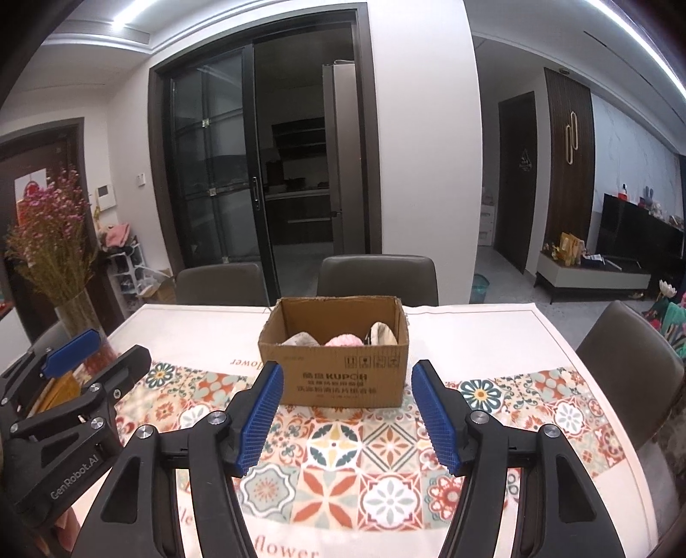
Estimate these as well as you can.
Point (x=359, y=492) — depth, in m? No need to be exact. About 0.30 m from the camera.
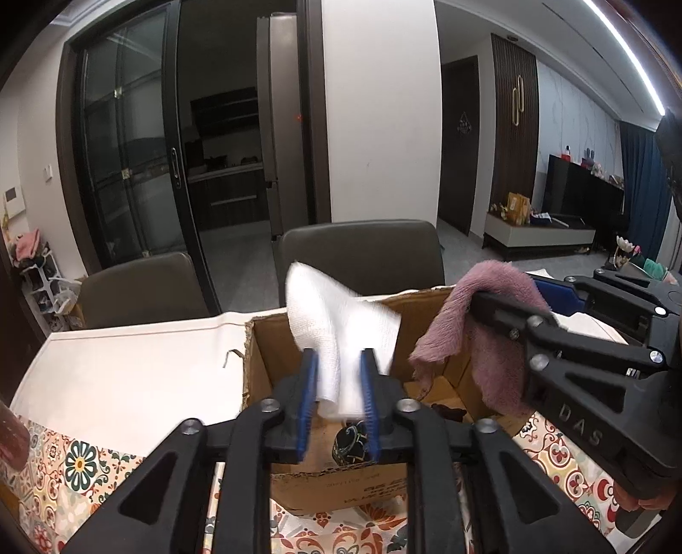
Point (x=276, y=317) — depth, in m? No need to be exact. About 0.23 m from the camera.
